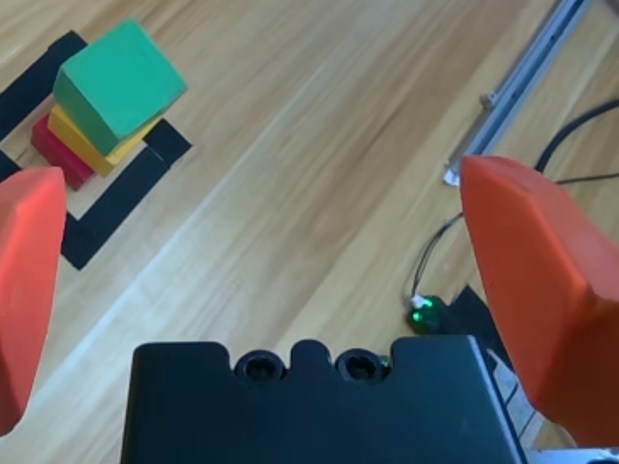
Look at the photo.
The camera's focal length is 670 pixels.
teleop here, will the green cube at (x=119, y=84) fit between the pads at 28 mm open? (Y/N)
N.

